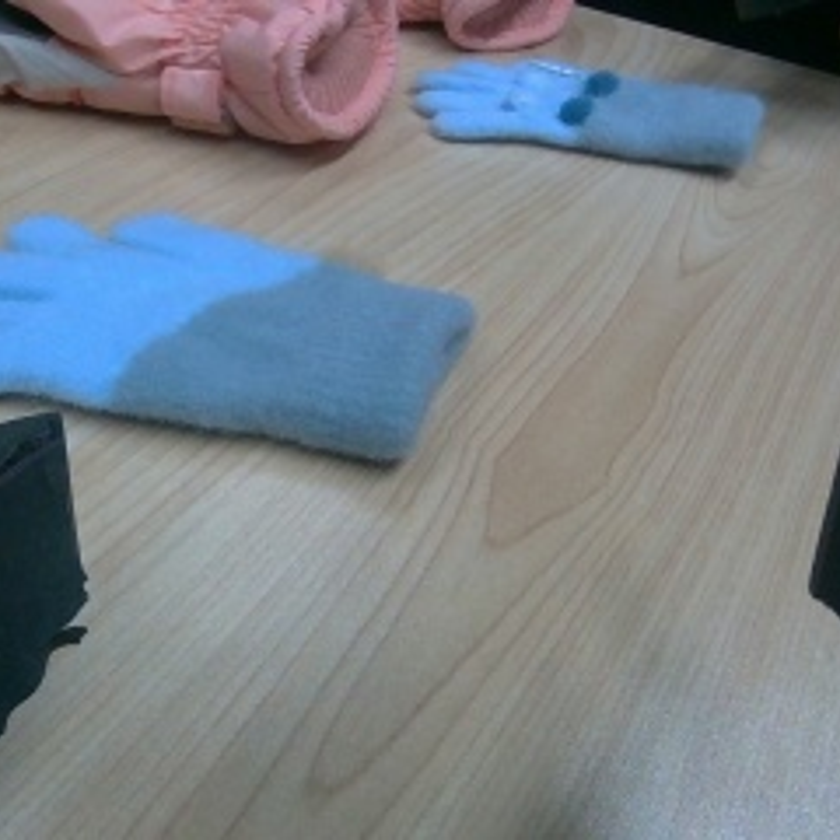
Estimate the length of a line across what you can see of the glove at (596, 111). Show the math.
Physical span: about 13.2 cm
Endpoints: (416, 90), (757, 130)
Apparent span = sqrt((757 - 416)^2 + (130 - 90)^2) = 343 px
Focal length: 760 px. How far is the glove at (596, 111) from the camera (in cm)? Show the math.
Distance from the camera = focal length * physical span / apparent span = 760 * 13.2 / 343 = 29.2 cm
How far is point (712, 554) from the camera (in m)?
0.156
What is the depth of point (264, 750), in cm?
12.0
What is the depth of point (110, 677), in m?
0.127
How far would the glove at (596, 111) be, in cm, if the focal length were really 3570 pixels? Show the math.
Distance from the camera = focal length * physical span / apparent span = 3570 * 13.2 / 343 = 137.4 cm
